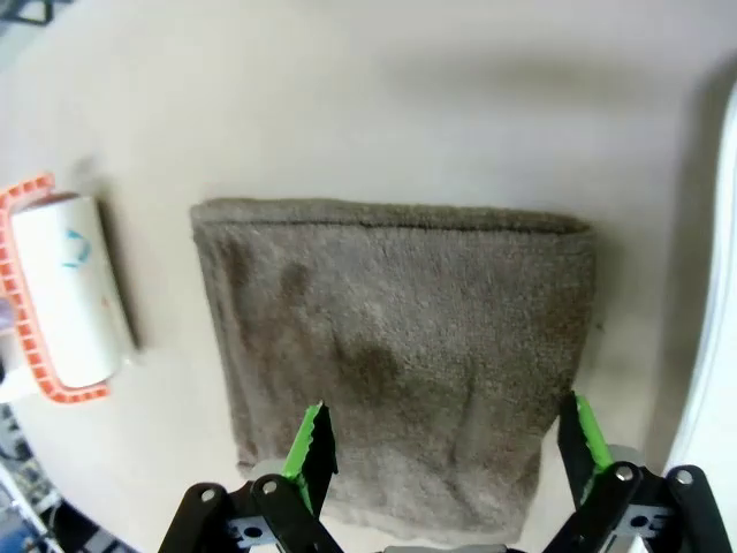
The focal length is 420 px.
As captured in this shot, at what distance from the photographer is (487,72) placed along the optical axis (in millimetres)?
122

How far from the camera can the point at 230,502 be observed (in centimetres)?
8.9

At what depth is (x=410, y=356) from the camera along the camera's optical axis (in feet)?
0.52

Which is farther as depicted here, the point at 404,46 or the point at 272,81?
the point at 272,81

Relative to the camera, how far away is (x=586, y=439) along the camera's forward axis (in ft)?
0.31

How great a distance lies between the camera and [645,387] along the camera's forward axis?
13.4 centimetres

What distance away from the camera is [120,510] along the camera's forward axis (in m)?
0.39

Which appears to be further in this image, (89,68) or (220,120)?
(89,68)

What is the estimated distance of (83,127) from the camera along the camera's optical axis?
0.20 meters

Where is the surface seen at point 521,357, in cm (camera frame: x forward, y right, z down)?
(14.0, 5.6, 2.4)

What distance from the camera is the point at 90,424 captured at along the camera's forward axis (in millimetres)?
326

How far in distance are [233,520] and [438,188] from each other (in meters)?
0.12

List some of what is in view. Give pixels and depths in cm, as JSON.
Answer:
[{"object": "cloth", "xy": [404, 345], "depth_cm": 15.7}]

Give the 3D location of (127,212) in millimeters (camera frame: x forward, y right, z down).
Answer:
(207, -131, -43)

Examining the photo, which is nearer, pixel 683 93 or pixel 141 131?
pixel 683 93

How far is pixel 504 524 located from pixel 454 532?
0.03 m

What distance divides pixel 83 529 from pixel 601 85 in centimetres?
251.4

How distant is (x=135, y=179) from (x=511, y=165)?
184 millimetres
